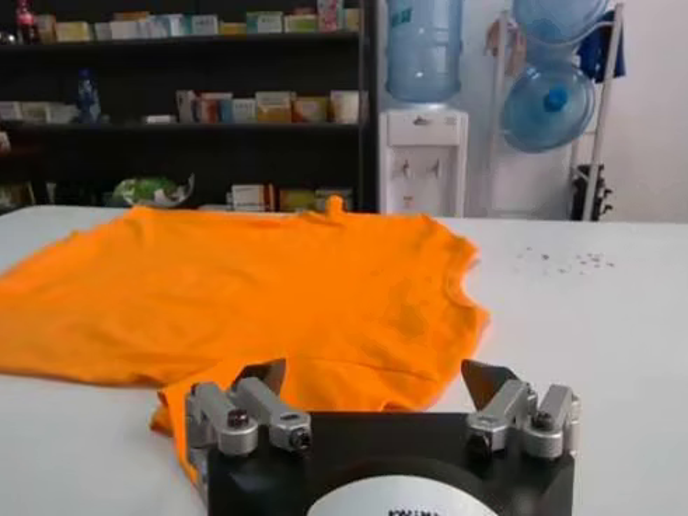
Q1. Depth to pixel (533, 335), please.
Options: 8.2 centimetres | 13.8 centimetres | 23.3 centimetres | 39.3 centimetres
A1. 39.3 centimetres

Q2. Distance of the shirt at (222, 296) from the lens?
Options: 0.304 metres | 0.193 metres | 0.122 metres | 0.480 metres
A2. 0.480 metres

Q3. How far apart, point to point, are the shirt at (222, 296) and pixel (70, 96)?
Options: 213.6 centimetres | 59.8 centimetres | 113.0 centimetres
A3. 213.6 centimetres

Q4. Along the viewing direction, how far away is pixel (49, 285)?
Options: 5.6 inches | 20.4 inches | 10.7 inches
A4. 20.4 inches

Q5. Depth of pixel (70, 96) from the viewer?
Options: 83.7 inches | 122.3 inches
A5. 83.7 inches

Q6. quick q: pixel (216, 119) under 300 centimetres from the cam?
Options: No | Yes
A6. Yes

